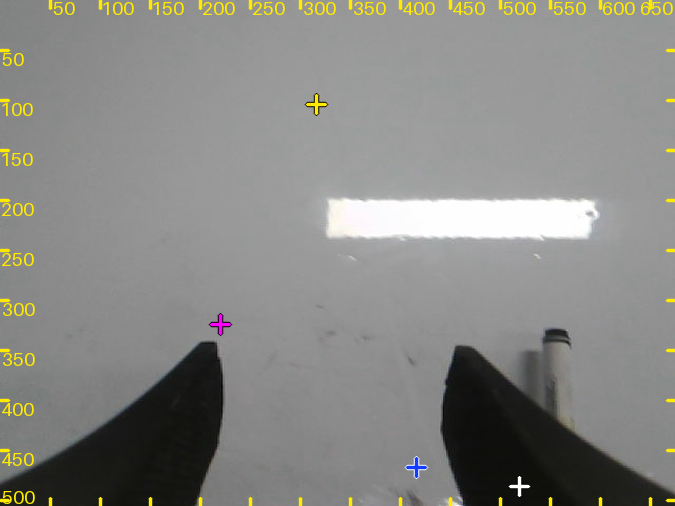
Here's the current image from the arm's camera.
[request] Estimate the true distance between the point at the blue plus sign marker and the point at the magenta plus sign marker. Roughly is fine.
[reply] roughly 13 cm
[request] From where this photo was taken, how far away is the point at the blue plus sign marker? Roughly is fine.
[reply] roughly 28 cm
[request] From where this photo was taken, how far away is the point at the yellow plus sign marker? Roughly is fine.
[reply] roughly 37 cm
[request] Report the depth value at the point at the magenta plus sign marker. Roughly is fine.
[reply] roughly 30 cm
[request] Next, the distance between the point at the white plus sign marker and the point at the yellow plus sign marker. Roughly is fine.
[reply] roughly 33 cm
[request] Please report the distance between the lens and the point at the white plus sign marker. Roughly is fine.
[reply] roughly 8 cm
